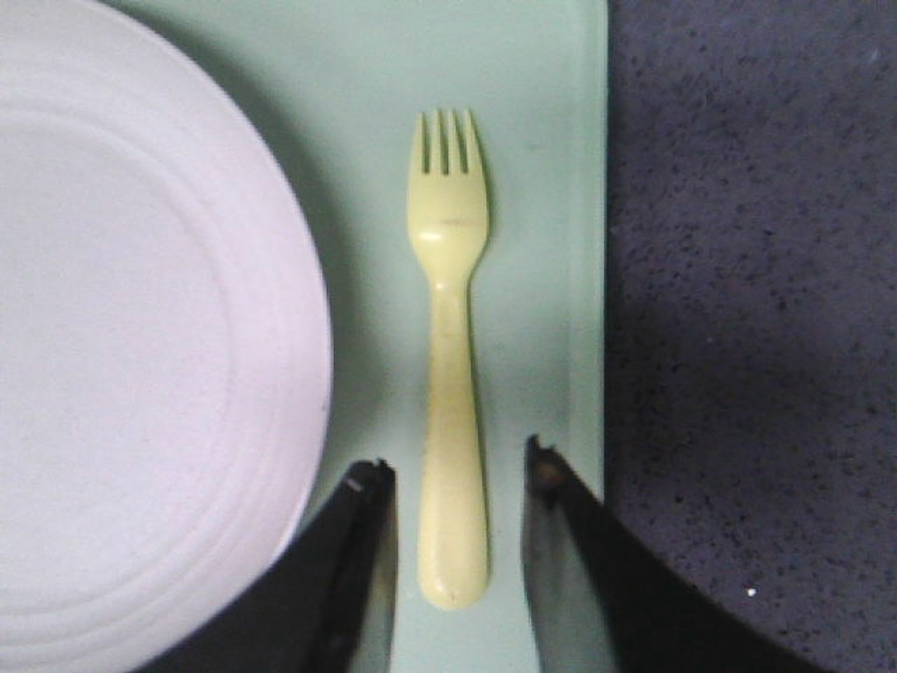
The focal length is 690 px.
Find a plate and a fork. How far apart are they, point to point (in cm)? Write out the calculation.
Plate: pixel (166, 325), depth ≈ 22.3 cm
Fork: pixel (446, 181), depth ≈ 21.8 cm
Difference across the image ≈ 10.1 cm
Depth difference = 22.3 − 21.8 = 0.5 cm
Straight-line distance = √(difference across the image² + depth difference²) = √(10.1² + 0.5²) = 10.1 cm
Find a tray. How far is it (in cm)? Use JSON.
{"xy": [331, 77], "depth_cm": 22.5}
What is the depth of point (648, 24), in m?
0.224
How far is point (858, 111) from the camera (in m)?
0.220
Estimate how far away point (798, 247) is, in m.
0.219
